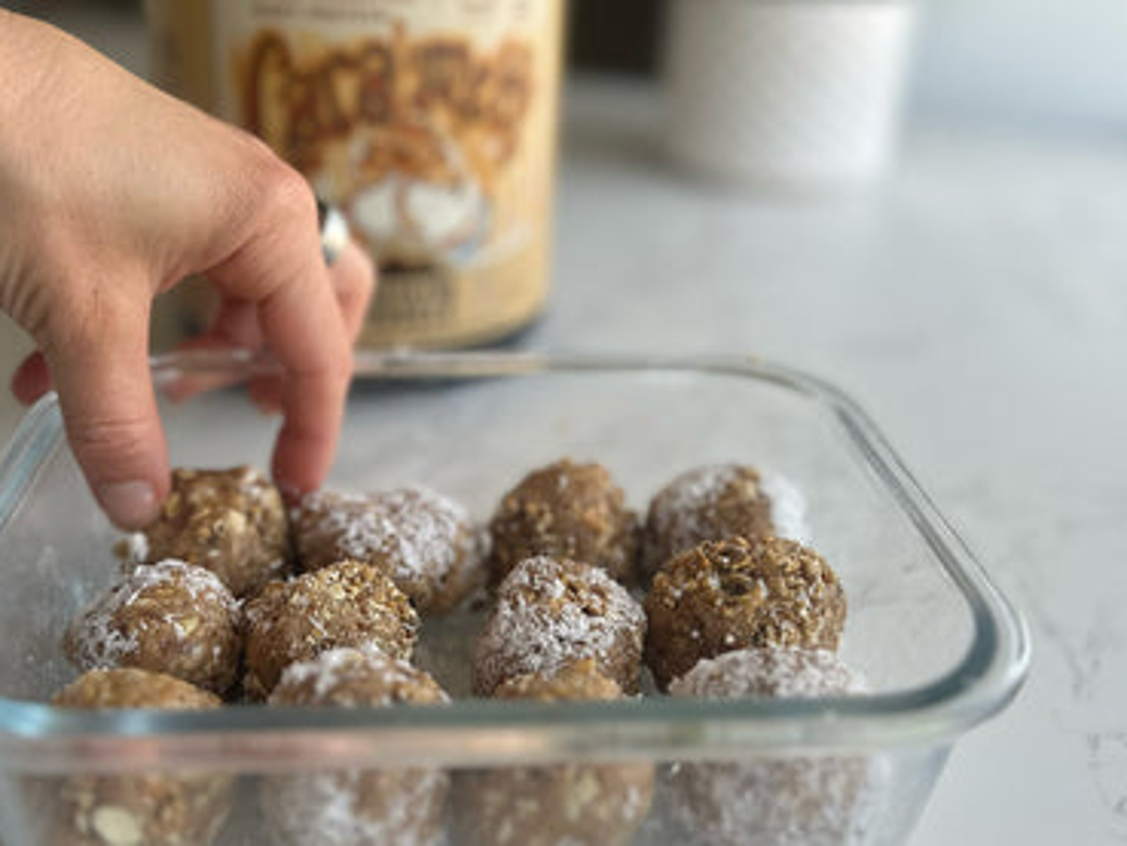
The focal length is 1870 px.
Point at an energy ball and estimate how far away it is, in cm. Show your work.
Pixel: (740, 603)
Edges: (649, 618), (841, 584)
Size in the image = √((841 - 649)² + (618 - 584)²) = 195 px
Real size ≈ 3.8 cm
Distance from the camera = focal length · real size / size in the image = 1870 · 3.8 / 195 = 36.4 cm
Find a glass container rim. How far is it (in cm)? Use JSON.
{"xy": [468, 719], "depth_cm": 29.5}
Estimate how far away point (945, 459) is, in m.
0.51
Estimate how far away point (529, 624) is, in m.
0.36
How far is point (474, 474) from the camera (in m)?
0.48
